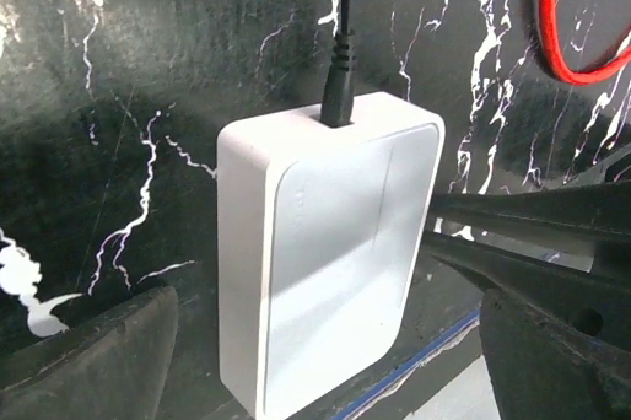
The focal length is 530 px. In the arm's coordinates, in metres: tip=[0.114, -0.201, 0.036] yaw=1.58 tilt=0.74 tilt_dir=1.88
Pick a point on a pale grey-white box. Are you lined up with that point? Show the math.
Pale grey-white box: pixel (325, 254)
Spot straight below the gripper: (309, 285)
Gap right in the image ~ 0.006 m
Gap up in the image ~ 0.007 m
Image right, in the arm's axes = (cos(yaw), sin(yaw)) = (cos(1.58), sin(1.58)) = (-0.009, 1.000)
Image up, in the arm's axes = (-sin(yaw), cos(yaw)) = (-1.000, -0.009)
Move = gap right * image right + gap up * image up = 0.006 * (-0.009, 1.000) + 0.007 * (-1.000, -0.009) = (-0.007, 0.006) m
New position = tip + move = (0.114, -0.201) + (-0.007, 0.006) = (0.107, -0.195) m
Distance to move = sqrt((-0.007)**2 + 0.006**2) = 0.009 m
Lined up (within 0.02 m)? 0.009 < 0.02, so yes
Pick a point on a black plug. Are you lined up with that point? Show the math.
Black plug: pixel (335, 96)
Spot straight below the gripper: (309, 285)
Gap right in the image ~ 0.017 m
Gap up in the image ~ 0.049 m
Image right, in the arm's axes = (cos(yaw), sin(yaw)) = (cos(1.58), sin(1.58)) = (-0.009, 1.000)
Image up, in the arm's axes = (-sin(yaw), cos(yaw)) = (-1.000, -0.009)
Move = gap right * image right + gap up * image up = 0.017 * (-0.009, 1.000) + 0.049 * (-1.000, -0.009) = (-0.049, 0.017) m
New position = tip + move = (0.114, -0.201) + (-0.049, 0.017) = (0.065, -0.184) m
Distance to move = sqrt((-0.049)**2 + 0.017**2) = 0.052 m
Lined up (within 0.02 m)? 0.052 >= 0.02, so no
